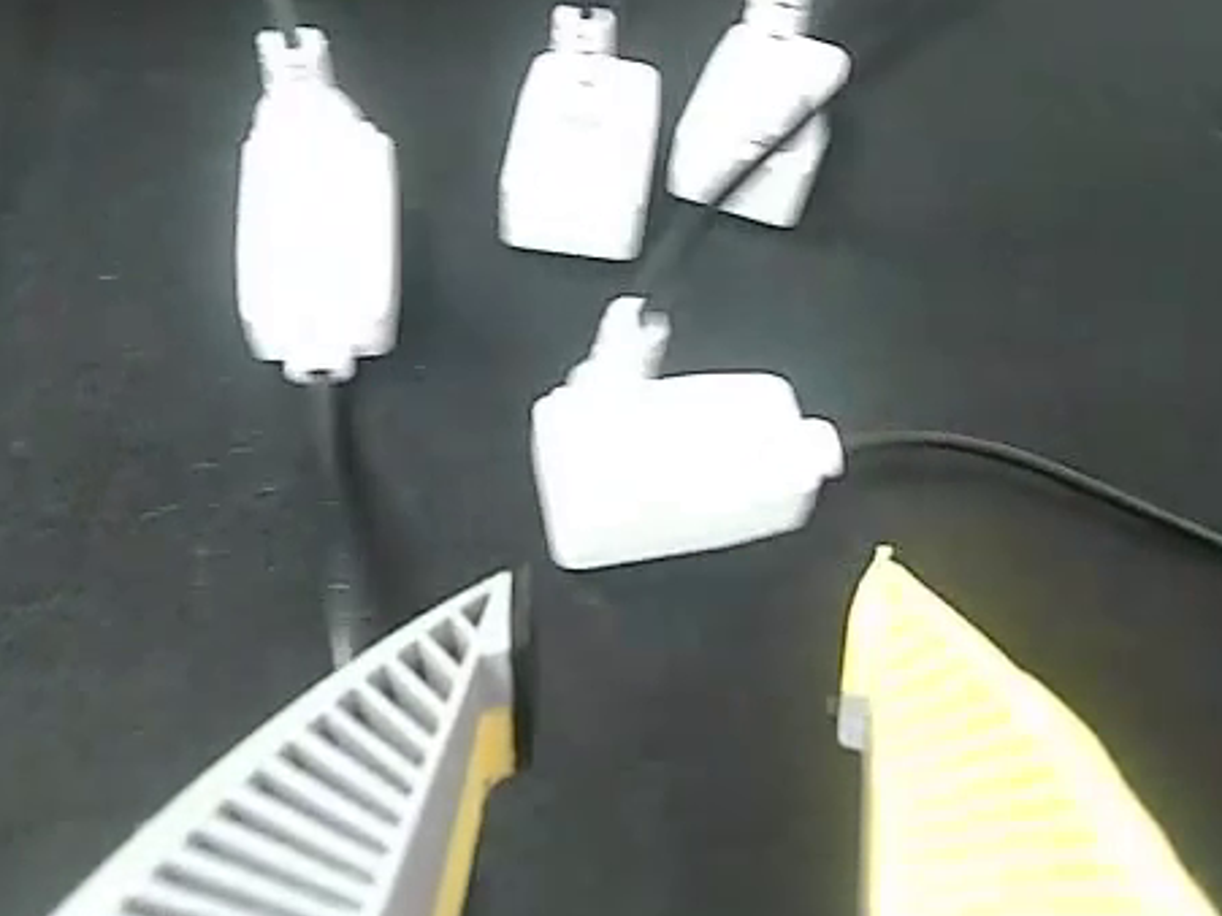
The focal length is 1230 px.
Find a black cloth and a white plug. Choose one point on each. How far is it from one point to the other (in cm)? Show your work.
Black cloth: at (1152, 234), depth ≈ 29.0 cm
White plug: at (581, 153), depth ≈ 25.8 cm
Difference across the image ≈ 13.4 cm
Depth difference = 29.0 - 25.8 = 3.2 cm
Distance = sqrt(difference across the image^2 + depth difference^2) = sqrt(13.4^2 + 3.2^2) = 13.8 cm
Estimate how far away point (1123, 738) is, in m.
0.219
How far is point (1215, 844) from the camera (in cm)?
21.0
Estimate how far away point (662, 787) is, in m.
0.209
